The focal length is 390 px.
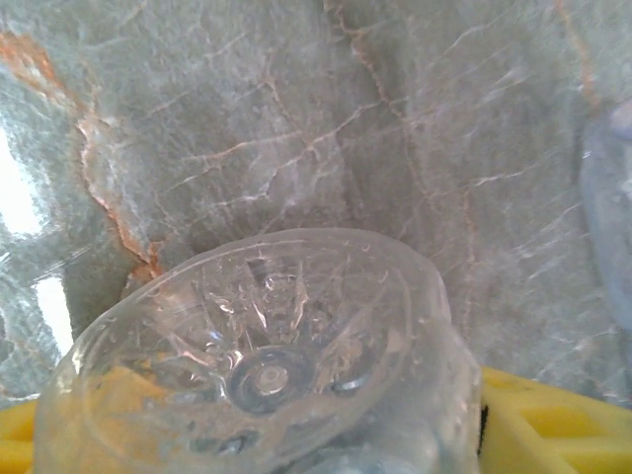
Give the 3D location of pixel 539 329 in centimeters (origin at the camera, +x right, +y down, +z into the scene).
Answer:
(7.9, 3.2, 13.3)

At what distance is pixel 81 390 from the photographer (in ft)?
0.247

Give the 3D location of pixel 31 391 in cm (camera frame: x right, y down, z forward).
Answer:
(-6.7, 3.7, 9.2)

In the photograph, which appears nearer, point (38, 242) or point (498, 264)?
point (38, 242)

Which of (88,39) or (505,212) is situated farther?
(505,212)

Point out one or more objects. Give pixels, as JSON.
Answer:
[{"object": "clear bottle", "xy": [267, 375]}]

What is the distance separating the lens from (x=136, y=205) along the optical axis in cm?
8.8

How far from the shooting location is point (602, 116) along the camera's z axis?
116 millimetres

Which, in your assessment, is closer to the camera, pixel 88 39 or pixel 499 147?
pixel 88 39

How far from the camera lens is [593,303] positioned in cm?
13.7

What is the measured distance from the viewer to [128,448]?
0.065 meters

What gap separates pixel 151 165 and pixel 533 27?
10.4 cm

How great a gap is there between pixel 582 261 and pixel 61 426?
151 millimetres

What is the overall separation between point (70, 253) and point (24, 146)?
24mm

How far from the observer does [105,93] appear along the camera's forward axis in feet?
0.264

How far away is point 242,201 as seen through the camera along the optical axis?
0.094 meters

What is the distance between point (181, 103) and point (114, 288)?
0.046 metres

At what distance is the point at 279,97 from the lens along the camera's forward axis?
0.090 m
